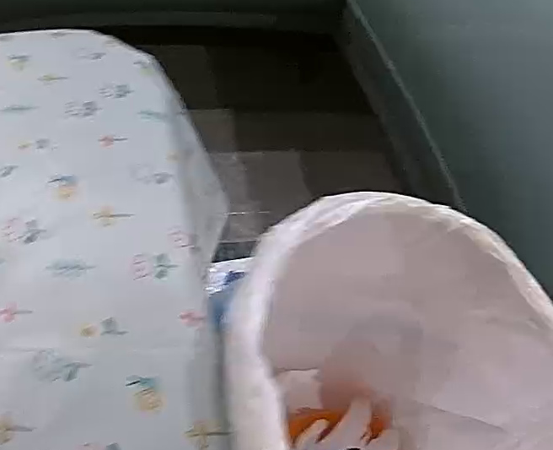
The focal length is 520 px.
The image puts point (x=48, y=165) at a depth of 30.3 cm.
Between point (x=121, y=7) and point (x=466, y=425), the lens is nearest to point (x=466, y=425).
The actual distance between point (x=444, y=34) and point (x=0, y=176) is close to 62.5 cm.
Of point (x=508, y=426) and point (x=0, y=176), nearest the camera position is point (x=0, y=176).
Point (x=48, y=165) and point (x=508, y=426) sit about 37.3 cm from each other.
